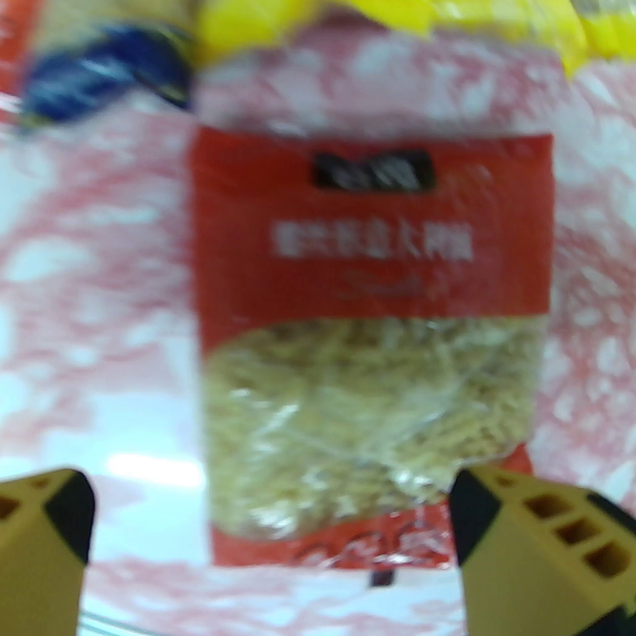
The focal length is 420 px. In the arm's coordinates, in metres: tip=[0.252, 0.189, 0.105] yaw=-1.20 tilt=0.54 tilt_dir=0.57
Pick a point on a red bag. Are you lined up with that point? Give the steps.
Red bag: pixel (371, 348)
Going straight down, the gripper lands at: (297, 436)
Error right in the image ≈ 0.027 m
Error up in the image ≈ 0.034 m
Image right, in the arm's axes = (cos(yaw), sin(yaw)) = (cos(-1.20), sin(-1.20)) = (0.362, -0.932)
Image up, in the arm's axes = (-sin(yaw), cos(yaw)) = (0.932, 0.362)
Move = error right × image right + error up × image up = 0.027 × (0.362, -0.932) + 0.034 × (0.932, 0.362) = (0.041, -0.013) m
Target = tip + move = (0.252, 0.189) + (0.041, -0.013) = (0.293, 0.176) m
Length of the move = √(0.041² + (-0.013)²) = 0.043 m
Lined up (within 0.02 m)? 0.043 ≥ 0.02, so no
